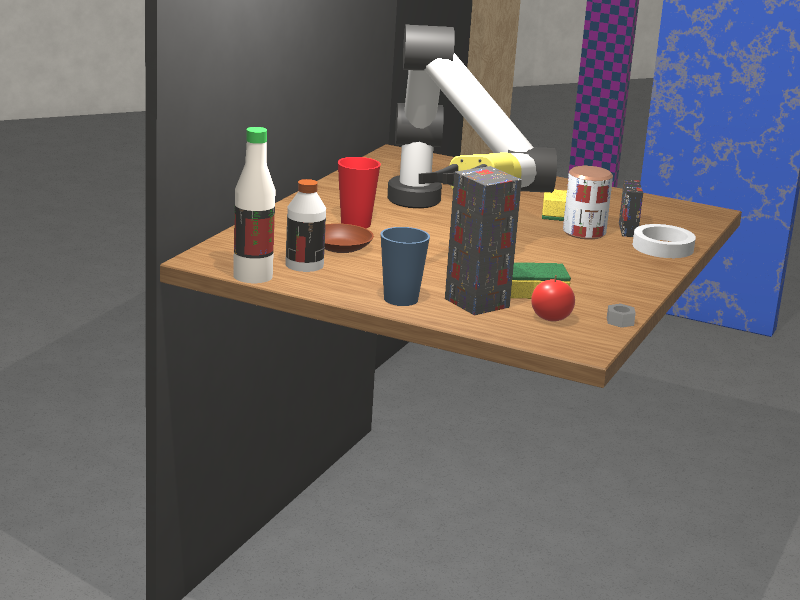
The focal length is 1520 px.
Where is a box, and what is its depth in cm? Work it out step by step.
Pixel: (630, 207)
Edges: (627, 236), (634, 180)
Size in pixels = sqrt((634 - 627)**2 + (236 - 180)**2) = 56 px
Physical size ~ 9.8 cm
Depth = focal length * physical size / size in pixels = 1520 * 9.8 / 56 = 266.0 cm
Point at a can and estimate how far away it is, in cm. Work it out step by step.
Pixel: (587, 202)
Edges: (583, 238), (591, 166)
Size in pixels = sqrt((591 - 583)**2 + (238 - 166)**2) = 72 px
Physical size ~ 12.1 cm
Depth = focal length * physical size / size in pixels = 1520 * 12.1 / 72 = 255.4 cm
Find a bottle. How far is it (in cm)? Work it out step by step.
Pixel: (306, 229)
Edges: (304, 271), (307, 179)
Size in pixels = sqrt((307 - 304)**2 + (271 - 179)**2) = 92 px
Physical size ~ 14.3 cm
Depth = focal length * physical size / size in pixels = 1520 * 14.3 / 92 = 236.3 cm
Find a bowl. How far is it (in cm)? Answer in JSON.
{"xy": [346, 238], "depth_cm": 248.8}
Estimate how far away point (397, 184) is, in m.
2.679
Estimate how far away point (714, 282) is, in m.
3.932
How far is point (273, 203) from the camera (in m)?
2.268
